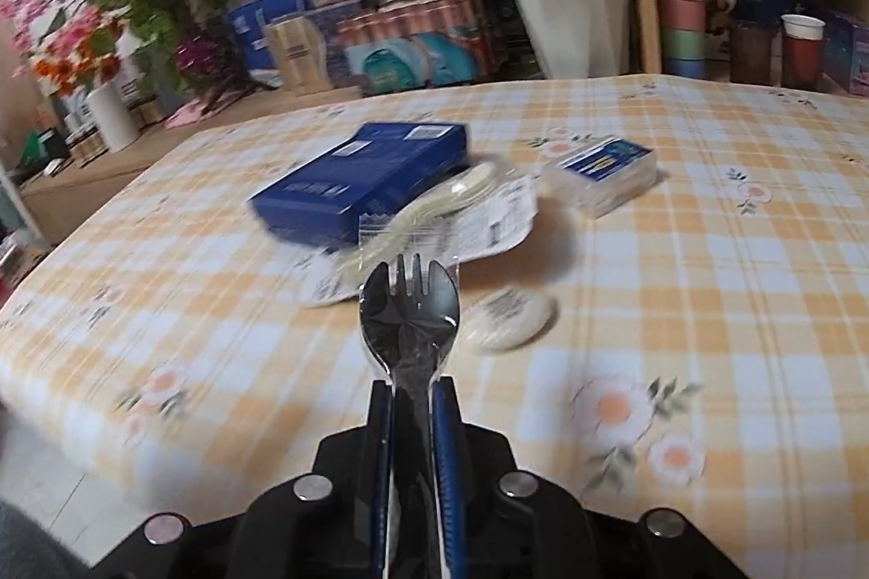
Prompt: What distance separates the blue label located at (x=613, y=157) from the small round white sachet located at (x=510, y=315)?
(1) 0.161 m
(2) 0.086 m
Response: 1

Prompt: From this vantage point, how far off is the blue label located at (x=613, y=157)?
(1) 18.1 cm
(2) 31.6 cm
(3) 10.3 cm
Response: 2

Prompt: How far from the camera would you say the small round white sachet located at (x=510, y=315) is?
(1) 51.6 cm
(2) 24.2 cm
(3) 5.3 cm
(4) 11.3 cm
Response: 2

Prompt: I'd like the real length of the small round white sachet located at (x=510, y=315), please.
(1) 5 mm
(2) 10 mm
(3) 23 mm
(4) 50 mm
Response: 4

